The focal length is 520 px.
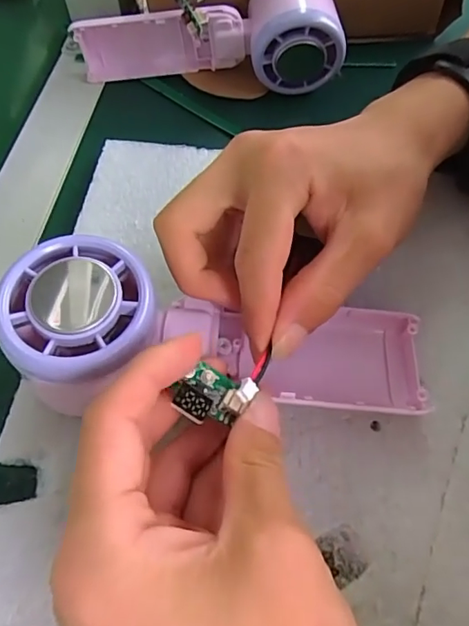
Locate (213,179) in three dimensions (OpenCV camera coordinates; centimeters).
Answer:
(-0.8, -5.2, 19.5)

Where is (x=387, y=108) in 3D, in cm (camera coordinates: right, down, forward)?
(7.0, -9.5, 22.7)

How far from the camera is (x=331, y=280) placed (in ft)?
0.625

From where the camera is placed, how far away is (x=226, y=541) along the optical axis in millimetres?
144

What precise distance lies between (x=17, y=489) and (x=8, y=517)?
0.062 feet

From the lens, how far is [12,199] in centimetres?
28.4

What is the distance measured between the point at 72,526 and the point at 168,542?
2.4cm

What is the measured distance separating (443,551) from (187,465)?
3.83 inches

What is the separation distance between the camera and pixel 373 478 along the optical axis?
0.693 ft

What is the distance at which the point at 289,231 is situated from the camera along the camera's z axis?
0.609ft

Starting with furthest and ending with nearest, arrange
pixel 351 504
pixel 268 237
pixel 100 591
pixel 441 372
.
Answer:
1. pixel 441 372
2. pixel 351 504
3. pixel 268 237
4. pixel 100 591

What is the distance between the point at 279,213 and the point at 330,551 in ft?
0.418

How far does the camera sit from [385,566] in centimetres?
19.8

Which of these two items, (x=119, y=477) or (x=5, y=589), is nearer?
(x=119, y=477)

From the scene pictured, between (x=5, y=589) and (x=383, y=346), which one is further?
(x=383, y=346)

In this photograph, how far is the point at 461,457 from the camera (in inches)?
8.41

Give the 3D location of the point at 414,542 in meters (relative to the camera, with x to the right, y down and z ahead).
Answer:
(0.065, 0.081, 0.201)

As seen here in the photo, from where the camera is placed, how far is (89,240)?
196 mm

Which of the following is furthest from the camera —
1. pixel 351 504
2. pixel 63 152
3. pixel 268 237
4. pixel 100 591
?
pixel 63 152

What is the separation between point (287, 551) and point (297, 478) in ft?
0.240

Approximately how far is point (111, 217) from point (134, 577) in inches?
7.20

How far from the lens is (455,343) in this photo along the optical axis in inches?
9.17

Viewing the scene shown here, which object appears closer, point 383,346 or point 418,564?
point 418,564
